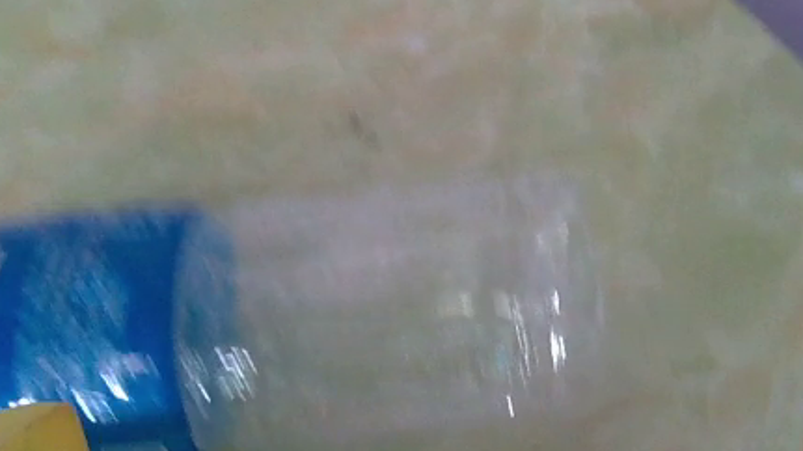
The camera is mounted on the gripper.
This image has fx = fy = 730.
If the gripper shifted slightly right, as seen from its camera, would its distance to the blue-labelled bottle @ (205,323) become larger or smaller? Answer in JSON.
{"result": "larger"}
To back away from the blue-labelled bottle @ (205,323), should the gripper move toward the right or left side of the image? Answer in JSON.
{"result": "right"}
